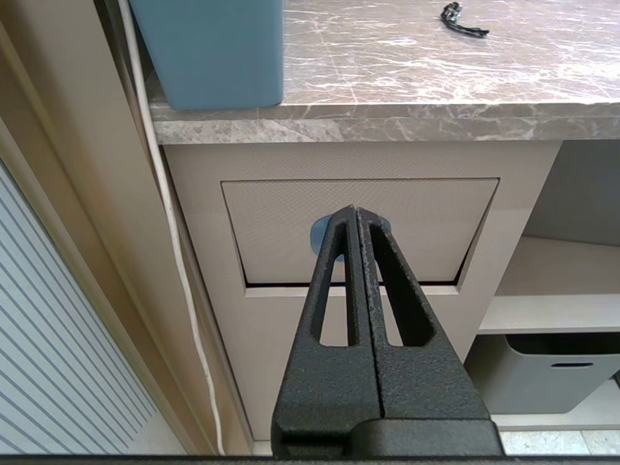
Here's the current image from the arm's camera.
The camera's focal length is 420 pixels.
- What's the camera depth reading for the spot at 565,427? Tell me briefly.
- About 95.3 centimeters.
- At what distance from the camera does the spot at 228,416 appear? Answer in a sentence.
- I'd say 77.5 centimeters.
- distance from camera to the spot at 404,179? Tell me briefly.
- Maybe 45.2 centimeters.
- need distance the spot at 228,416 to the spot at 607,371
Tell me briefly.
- 73.4 centimeters
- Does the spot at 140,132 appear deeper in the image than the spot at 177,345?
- No.
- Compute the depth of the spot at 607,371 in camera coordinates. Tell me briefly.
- 79.4 centimeters from the camera.
